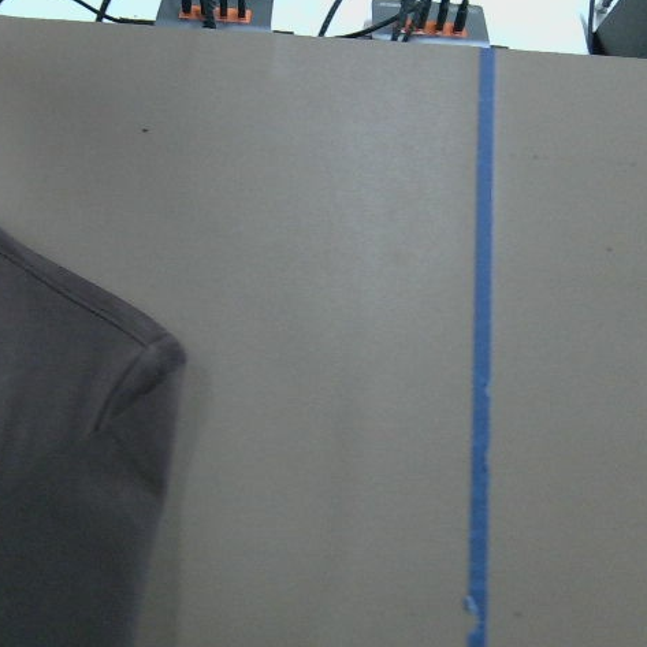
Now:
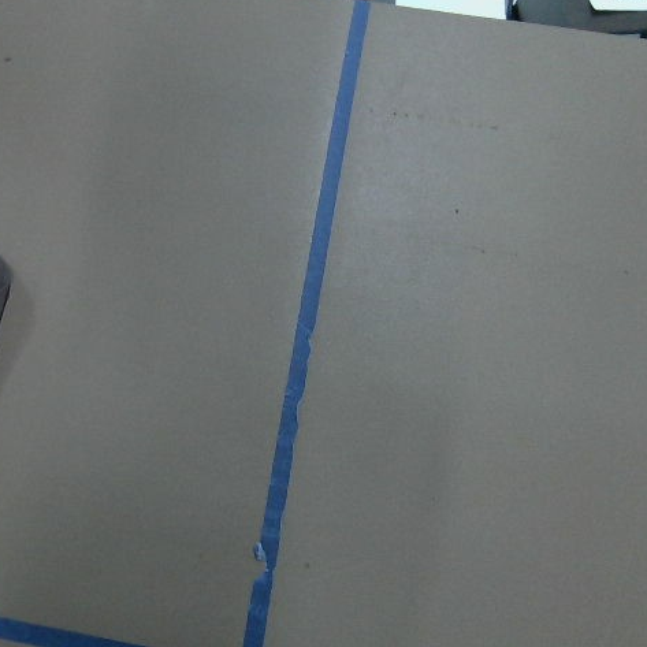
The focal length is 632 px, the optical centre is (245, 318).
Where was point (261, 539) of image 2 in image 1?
[470, 593]
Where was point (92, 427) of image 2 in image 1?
[287, 496]
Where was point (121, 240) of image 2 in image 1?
[286, 305]
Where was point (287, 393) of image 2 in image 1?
[473, 445]
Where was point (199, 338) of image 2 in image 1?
[378, 398]
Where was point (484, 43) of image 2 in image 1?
[610, 81]
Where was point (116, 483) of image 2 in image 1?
[320, 550]
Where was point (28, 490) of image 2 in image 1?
[233, 565]
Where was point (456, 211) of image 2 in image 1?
[608, 251]
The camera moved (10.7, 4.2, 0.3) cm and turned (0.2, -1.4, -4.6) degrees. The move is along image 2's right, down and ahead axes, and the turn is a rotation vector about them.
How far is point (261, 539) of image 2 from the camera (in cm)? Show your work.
Same point in image 1: (470, 593)
Lens distortion: small
With the camera's turn undone = (470, 593) rotated by (-0.2, 1.4, 4.6) degrees = (465, 616)
Parallax in x = 465 - 261 = 204 px
Pixels from centre = 465 - 245 = 220 px
Depth = (focal length × move right - pixels from centre × move ahead) / parallax = (632 × 10.7 - 220 × 0.3) / 204 = (6762.4 - 66) / 204 = 6696.4 / 204 = 32.8 cm
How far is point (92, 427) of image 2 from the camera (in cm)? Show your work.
Same point in image 1: (287, 496)
Lens distortion: small
With the camera's turn undone = (287, 496) rotated by (-0.2, 1.4, 4.6) degrees = (288, 502)
Parallax in x = 288 - 92 = 196 px
Pixels from centre = 288 - 245 = 43 px
Depth = (focal length × move right - pixels from centre × move ahead) / parallax = (632 × 10.7 - 43 × 0.3) / 196 = (6762.4 - 12.9) / 196 = 6749.5 / 196 = 34.4 cm
